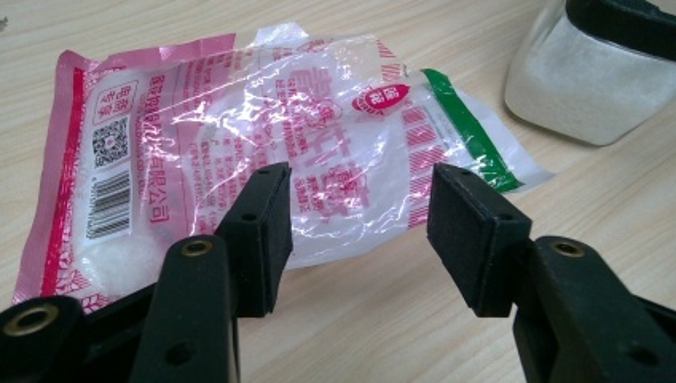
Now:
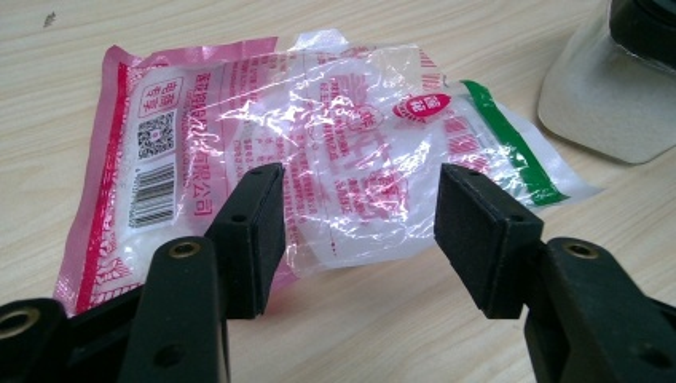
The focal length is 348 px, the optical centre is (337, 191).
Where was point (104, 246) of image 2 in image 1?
[64, 258]
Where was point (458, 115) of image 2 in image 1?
[416, 105]
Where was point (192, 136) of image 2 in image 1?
[146, 141]
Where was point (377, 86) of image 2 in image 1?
[335, 80]
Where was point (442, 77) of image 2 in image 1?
[402, 67]
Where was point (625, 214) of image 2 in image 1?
[592, 196]
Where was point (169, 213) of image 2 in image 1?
[126, 221]
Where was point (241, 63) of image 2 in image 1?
[196, 62]
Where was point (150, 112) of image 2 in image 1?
[104, 118]
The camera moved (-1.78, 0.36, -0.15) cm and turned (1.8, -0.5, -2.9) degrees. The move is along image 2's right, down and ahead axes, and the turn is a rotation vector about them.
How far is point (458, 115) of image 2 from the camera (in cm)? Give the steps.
In image 1: (416, 105)
Lens distortion: small
Without the rotation = (416, 105) rotated by (-1.8, 0.5, 2.9) degrees = (423, 120)
Parallax in x = 423 - 458 = -35 px
Pixels from centre = 423 - 337 = 86 px
Depth = (focal length · move right - pixels from centre · move ahead) / parallax = (348 · (-1.78) - 86 · (-0.15)) / (-35) = (-619.44 - (-12.9)) / (-35) = -606.54 / (-35) = 17.3 cm
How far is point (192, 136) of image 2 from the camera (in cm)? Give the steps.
In image 1: (146, 141)
Lens distortion: small
Without the rotation = (146, 141) rotated by (-1.8, 0.5, 2.9) degrees = (153, 143)
Parallax in x = 153 - 192 = -39 px
Pixels from centre = 153 - 337 = -184 px
Depth = (focal length · move right - pixels from centre · move ahead) / parallax = (348 · (-1.78) - (-184) · (-0.15)) / (-39) = (-619.44 - 27.6) / (-39) = -647.04 / (-39) = 16.6 cm
